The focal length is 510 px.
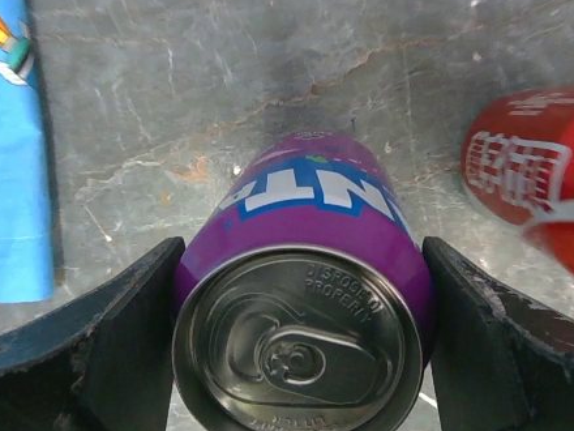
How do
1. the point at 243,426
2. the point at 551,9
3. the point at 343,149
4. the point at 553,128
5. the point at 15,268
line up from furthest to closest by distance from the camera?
the point at 15,268
the point at 551,9
the point at 343,149
the point at 553,128
the point at 243,426

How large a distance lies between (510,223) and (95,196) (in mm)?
188

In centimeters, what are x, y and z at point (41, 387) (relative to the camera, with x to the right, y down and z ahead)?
(-3.1, 2.2, 6.7)

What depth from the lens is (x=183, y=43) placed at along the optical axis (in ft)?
0.766

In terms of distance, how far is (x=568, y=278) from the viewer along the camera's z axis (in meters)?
0.243

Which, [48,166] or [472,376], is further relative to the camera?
[48,166]

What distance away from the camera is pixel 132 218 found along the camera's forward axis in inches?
9.94

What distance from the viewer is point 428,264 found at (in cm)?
12.9

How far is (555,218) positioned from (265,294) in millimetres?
85

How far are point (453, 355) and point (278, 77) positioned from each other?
0.528ft

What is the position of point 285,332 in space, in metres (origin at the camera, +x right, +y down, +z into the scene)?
(0.000, 0.024, 0.107)

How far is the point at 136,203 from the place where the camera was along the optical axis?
0.251 m

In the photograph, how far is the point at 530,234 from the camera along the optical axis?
0.521 feet

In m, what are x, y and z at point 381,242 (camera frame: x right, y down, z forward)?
(0.020, 0.006, 0.110)

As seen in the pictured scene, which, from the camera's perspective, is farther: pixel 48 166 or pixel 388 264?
pixel 48 166

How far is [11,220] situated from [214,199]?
0.096 m

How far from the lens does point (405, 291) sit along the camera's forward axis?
10.5cm

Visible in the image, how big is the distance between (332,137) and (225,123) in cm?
5.6

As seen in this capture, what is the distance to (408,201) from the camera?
0.241 m

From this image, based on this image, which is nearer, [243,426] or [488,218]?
[243,426]

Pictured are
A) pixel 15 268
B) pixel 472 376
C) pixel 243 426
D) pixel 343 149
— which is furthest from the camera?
pixel 15 268

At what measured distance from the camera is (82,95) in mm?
242

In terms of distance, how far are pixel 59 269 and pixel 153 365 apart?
6.78 inches
